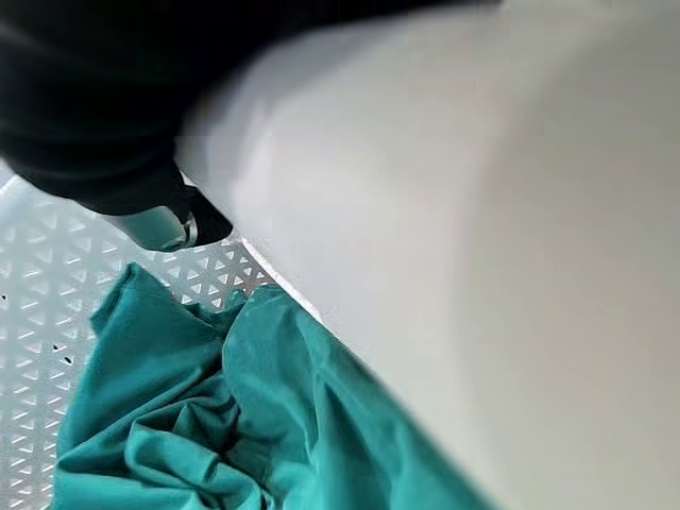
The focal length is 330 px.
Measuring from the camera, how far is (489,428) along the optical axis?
0.210 ft

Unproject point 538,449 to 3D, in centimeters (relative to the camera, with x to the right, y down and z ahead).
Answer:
(3.8, 3.2, 5.9)

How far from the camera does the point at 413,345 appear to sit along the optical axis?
0.067 metres

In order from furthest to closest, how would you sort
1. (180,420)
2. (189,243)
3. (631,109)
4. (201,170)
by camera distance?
(180,420), (189,243), (201,170), (631,109)

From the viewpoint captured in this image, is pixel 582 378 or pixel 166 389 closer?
pixel 582 378

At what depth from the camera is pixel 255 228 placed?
0.258ft

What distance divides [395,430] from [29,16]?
0.115 m

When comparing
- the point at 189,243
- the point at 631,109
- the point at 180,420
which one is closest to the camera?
the point at 631,109

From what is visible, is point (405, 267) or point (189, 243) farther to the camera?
point (189, 243)

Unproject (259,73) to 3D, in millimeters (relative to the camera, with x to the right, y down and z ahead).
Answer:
(-12, -38, 66)

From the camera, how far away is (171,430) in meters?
0.137

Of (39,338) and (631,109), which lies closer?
(631,109)

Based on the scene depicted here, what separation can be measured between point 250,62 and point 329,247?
0.126ft

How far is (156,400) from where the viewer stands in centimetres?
14.6

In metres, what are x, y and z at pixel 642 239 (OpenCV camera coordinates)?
(0.042, -0.004, 0.044)

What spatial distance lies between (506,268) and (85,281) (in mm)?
180

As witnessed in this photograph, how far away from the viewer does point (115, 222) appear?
0.086 m

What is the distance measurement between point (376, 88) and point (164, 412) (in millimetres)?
146

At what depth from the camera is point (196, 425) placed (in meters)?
0.138

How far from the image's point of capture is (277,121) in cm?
6.4

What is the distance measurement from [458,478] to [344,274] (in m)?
0.068

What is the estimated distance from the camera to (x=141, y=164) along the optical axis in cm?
7.3

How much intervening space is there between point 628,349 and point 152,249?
10.8cm
